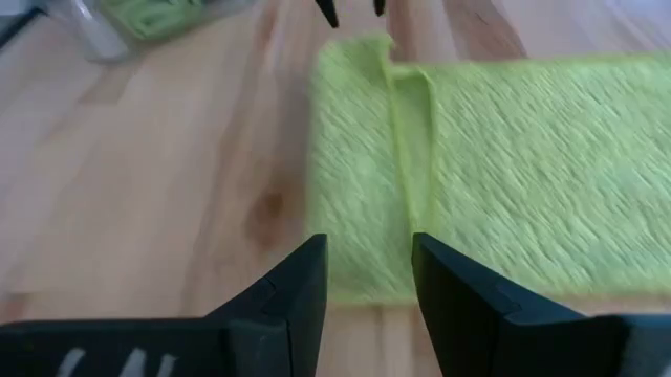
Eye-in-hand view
Estimate how far the lime green towel seen at (504, 156) sits to the left or right of the gripper tips.
[1] 7.2 cm to the right [2] 7.2 cm to the left
Answer: 1
How much more must the gripper move forward for its fingers to be level with the lime green towel seen at (504, 156)?
[1] 7.1 cm [2] 4.3 cm
Answer: 1
